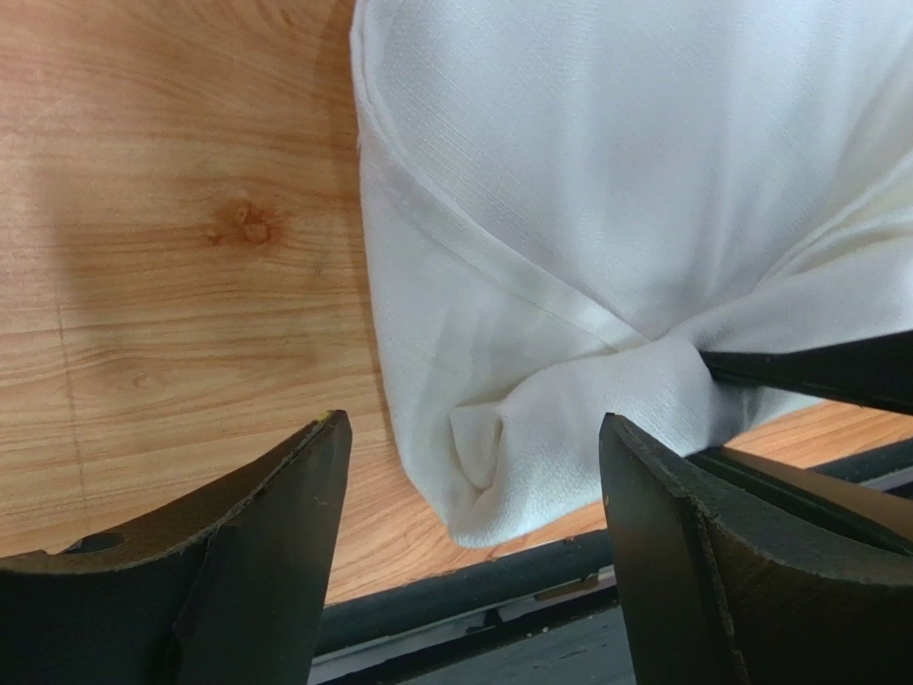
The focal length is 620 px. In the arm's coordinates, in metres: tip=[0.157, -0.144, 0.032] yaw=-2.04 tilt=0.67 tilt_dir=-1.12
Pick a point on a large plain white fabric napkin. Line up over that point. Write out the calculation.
Large plain white fabric napkin: pixel (670, 172)
Where the gripper would land: (438, 390)
Error right in the picture ≈ 0.075 m
Error up in the picture ≈ 0.055 m
Picture right, in the arm's axes = (cos(yaw), sin(yaw)) = (cos(-2.04), sin(-2.04)) = (-0.452, -0.892)
Picture up, in the arm's axes = (-sin(yaw), cos(yaw)) = (0.892, -0.452)
Move = error right × picture right + error up × picture up = 0.075 × (-0.452, -0.892) + 0.055 × (0.892, -0.452) = (0.015, -0.092) m
Goal = tip + move = (0.157, -0.144) + (0.015, -0.092) = (0.172, -0.236) m
Length of the move = √(0.015² + (-0.092)²) = 0.093 m
Lined up before the move (within 0.02 m)? 0.093 ≥ 0.02, so no
